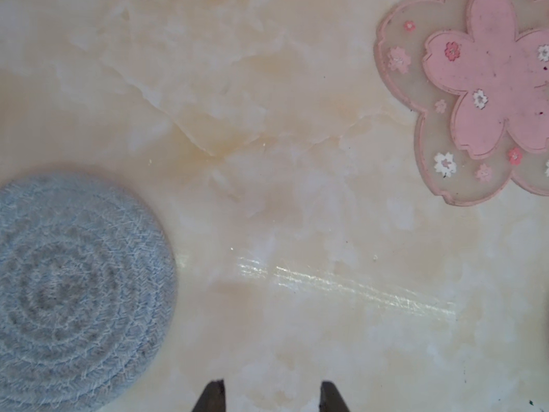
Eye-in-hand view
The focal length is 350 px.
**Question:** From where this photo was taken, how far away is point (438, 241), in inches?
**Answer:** From the lens, point (438, 241) is about 7.9 in away.

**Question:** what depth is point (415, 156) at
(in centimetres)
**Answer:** The distance between the lens and point (415, 156) is 20.1 cm.

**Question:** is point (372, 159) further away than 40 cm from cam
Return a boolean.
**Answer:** false

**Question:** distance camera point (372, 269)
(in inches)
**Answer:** Point (372, 269) appears at a camera distance of 7.6 in.

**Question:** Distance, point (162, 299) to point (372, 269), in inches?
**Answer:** Going straight from point (162, 299) to point (372, 269) covers 4.3 in.

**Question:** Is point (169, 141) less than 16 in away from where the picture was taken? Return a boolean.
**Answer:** true

